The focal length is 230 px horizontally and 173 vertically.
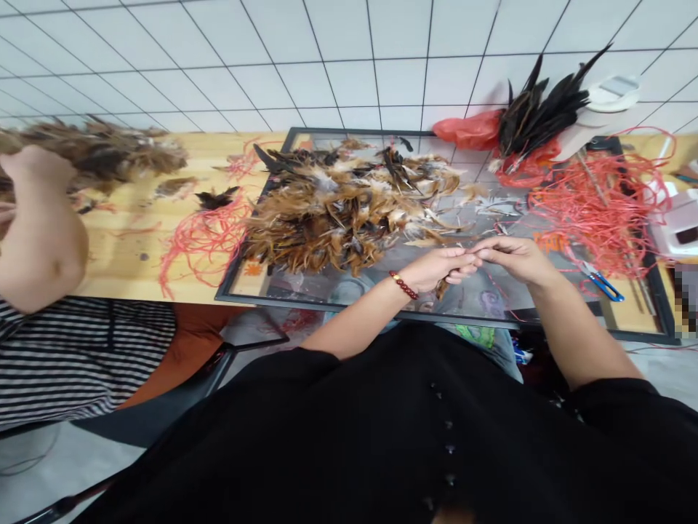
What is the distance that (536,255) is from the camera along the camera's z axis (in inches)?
10.71

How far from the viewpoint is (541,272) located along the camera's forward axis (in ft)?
0.88

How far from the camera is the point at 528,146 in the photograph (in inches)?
15.73

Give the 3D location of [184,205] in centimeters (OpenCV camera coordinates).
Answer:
(-38.4, -17.9, 63.3)

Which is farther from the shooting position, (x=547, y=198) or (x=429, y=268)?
(x=547, y=198)

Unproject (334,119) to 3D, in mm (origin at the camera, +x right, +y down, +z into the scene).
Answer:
(-30, -460, 584)

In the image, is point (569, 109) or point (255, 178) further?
point (255, 178)

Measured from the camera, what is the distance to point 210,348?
812 mm

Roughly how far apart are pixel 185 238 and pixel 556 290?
0.71 metres

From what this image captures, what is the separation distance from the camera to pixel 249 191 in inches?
23.01

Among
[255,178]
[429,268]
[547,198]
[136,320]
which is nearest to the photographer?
[429,268]

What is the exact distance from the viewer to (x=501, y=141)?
0.42 m

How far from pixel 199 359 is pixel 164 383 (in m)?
0.10

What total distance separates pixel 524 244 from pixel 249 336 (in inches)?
57.30

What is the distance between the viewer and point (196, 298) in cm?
51.1

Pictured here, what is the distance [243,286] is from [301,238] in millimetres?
181

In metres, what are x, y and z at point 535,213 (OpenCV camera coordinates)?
(0.381, -0.131, 0.413)

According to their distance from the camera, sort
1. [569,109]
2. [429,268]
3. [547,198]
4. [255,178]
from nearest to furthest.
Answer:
1. [429,268]
2. [569,109]
3. [547,198]
4. [255,178]

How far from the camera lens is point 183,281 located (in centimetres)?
54.4

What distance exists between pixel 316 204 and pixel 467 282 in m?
0.42

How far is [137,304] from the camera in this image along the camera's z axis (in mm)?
774

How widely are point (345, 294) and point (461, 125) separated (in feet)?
1.90

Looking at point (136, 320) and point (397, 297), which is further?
point (136, 320)
